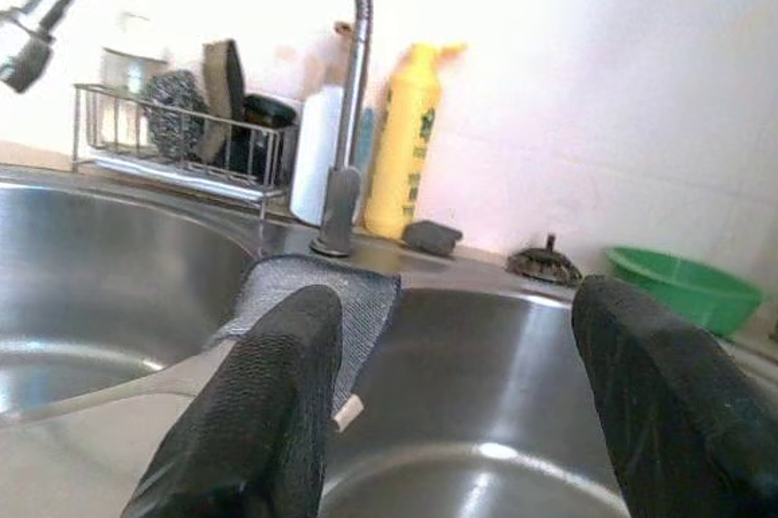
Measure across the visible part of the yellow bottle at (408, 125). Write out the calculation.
True span: about 18.3 cm
Endpoints: (376, 234), (432, 46)
Apparent span = sqrt((432 - 376)^2 + (234 - 46)^2) = 196 px
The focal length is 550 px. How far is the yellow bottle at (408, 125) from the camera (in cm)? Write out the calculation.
Depth = focal length * true span / apparent span = 550 * 18.3 / 196 = 51.4 cm
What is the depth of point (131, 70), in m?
0.518
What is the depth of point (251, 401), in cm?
6.2
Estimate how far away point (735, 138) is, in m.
0.540
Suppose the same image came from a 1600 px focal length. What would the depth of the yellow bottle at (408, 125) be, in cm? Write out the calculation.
Depth = focal length * true span / apparent span = 1600 * 18.3 / 196 = 149.4 cm
